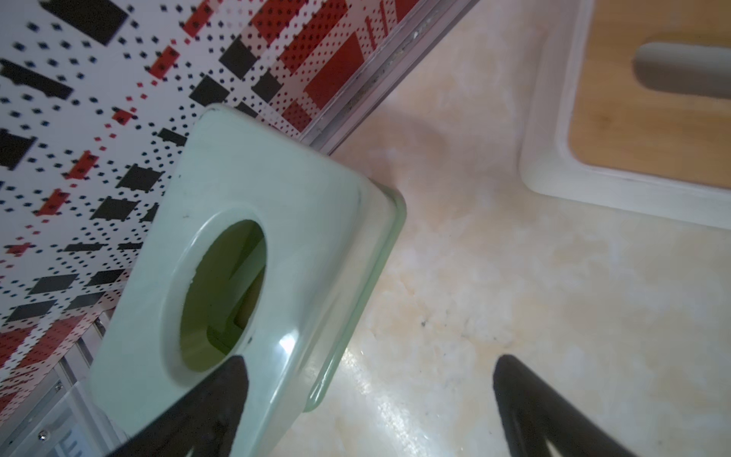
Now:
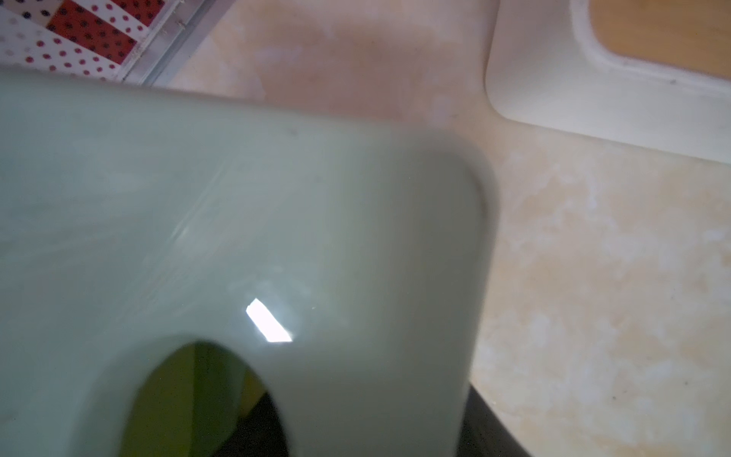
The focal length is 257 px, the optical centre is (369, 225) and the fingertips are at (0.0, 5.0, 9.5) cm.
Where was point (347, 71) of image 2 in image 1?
[424, 161]
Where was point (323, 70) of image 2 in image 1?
[408, 161]
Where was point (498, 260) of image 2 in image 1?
[534, 296]
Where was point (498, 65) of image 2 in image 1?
[525, 159]
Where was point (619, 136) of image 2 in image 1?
[627, 207]
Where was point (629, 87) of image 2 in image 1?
[603, 180]
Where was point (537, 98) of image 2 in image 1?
[549, 182]
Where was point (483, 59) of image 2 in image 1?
[517, 154]
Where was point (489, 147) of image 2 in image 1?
[524, 211]
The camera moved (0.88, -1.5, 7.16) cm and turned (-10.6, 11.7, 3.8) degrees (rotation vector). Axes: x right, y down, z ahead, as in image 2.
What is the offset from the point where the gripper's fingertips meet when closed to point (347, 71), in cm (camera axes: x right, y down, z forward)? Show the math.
In image 1: (424, 161)
Lens distortion: small
Without the rotation = (424, 161) rotated by (10.6, -11.7, -3.8) degrees = (366, 107)
Disparity in y = 107 - 71 = 36 px
Pixels from centre = 107 - 225 = -118 px
Depth = (focal length * move down - pixels from centre * move ahead) / disparity = (257 * (-1.5) - (-118) * 7.16) / 36 = (-385.5 - (-844.88)) / 36 = 459.38 / 36 = 12.8 cm
Right of the camera: about -1.1 cm
Down from the camera: about -7.2 cm
From the fingertips = (right, down, depth) - fingertips = (-1.1, -7.2, 12.8) - (0.0, 5.0, 9.5) = (-1.1, -12.2, 3.3) cm
Would closing now pinch that exact spot? no
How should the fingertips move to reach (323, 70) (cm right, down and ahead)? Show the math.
In image 1: (408, 161)
Lens distortion: small, but non-square pixels can throw off triangulation
Estimated depth: about 13.6 cm
Right of the camera: about -2.4 cm
Down from the camera: about -7.7 cm
From the fingertips = (right, down, depth) - fingertips = (-2.4, -7.7, 13.6) - (0.0, 5.0, 9.5) = (-2.4, -12.7, 4.1) cm
Would closing now pinch that exact spot? no
